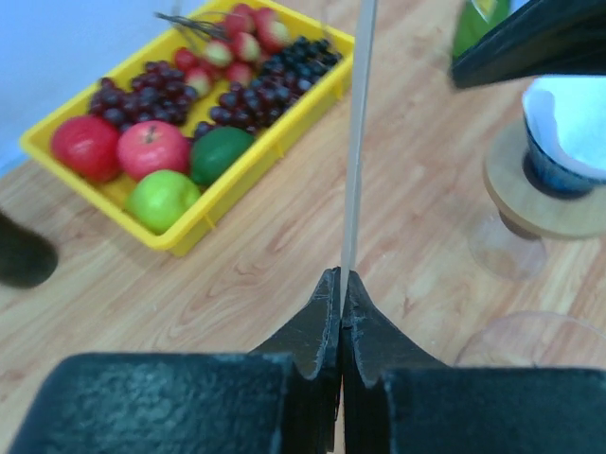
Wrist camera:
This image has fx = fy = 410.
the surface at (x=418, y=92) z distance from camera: 57.0 centimetres
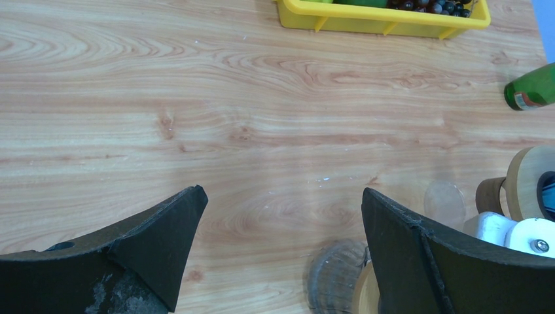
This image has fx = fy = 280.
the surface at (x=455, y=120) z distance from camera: 48.6 centimetres
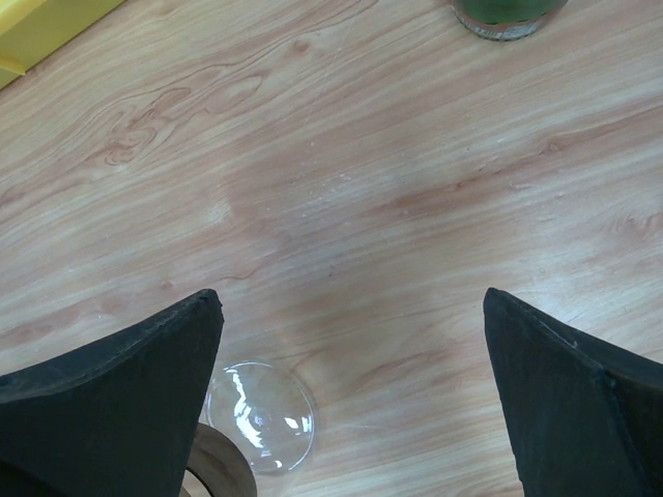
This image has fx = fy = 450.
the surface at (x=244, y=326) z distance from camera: 30.0 centimetres
